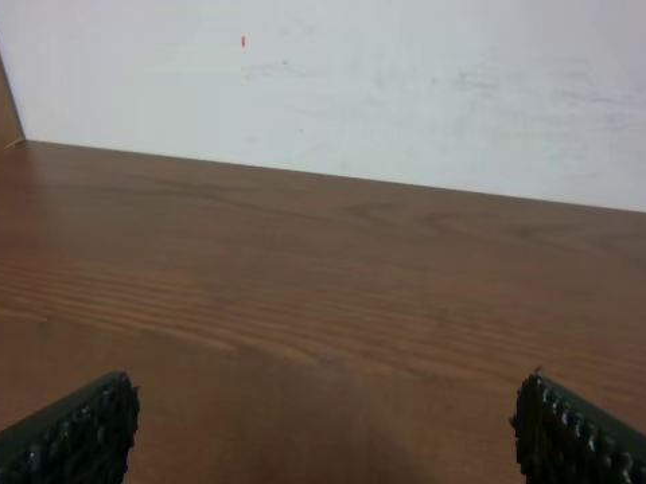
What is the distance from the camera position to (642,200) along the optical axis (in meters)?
0.58

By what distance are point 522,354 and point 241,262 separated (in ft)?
0.86

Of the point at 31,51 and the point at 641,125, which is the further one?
the point at 31,51

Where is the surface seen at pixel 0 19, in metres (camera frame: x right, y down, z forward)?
(-0.427, -0.295, 0.581)

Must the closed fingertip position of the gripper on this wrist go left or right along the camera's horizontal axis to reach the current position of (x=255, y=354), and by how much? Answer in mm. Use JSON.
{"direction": "left", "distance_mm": 52}

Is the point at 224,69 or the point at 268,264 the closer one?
the point at 268,264

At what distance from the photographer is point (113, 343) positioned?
0.33 m

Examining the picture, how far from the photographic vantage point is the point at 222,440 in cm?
26.8

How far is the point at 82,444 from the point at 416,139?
55.8 centimetres

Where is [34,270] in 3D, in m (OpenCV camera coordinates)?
(-0.264, 0.026, 0.400)

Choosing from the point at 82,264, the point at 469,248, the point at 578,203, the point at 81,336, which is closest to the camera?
the point at 81,336

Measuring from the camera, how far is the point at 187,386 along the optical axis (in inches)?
11.86

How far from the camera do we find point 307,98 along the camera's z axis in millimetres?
574

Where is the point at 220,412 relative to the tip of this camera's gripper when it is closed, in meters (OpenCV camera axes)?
(-0.068, 0.077, 0.190)

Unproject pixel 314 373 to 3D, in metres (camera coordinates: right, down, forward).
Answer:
(-0.006, 0.095, 0.317)

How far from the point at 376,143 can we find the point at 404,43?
0.421 feet

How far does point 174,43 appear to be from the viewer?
0.56 metres

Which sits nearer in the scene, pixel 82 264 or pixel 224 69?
pixel 82 264

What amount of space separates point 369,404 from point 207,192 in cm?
35.6

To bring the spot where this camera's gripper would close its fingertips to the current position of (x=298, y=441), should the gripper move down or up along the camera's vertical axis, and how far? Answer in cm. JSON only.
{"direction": "down", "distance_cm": 9.0}

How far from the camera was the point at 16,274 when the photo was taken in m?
0.40

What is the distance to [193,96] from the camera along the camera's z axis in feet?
1.96

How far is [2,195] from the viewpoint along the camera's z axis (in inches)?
20.43

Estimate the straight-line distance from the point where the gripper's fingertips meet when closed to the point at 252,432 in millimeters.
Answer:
203

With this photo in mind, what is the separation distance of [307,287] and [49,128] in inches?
20.23

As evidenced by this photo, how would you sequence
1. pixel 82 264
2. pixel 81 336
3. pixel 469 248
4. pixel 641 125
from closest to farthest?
pixel 81 336 → pixel 82 264 → pixel 469 248 → pixel 641 125

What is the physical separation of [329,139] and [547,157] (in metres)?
0.29
